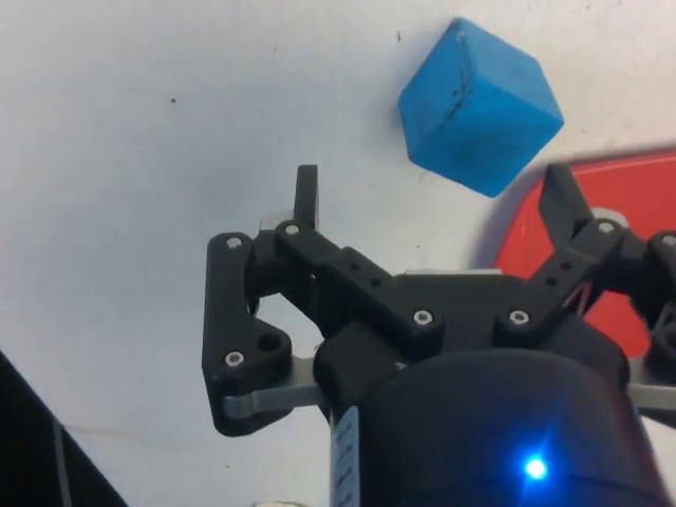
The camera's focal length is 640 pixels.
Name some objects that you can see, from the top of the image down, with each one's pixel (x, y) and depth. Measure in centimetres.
- blue cube: [479, 108], 26.3 cm
- red plastic tray: [640, 188], 36.7 cm

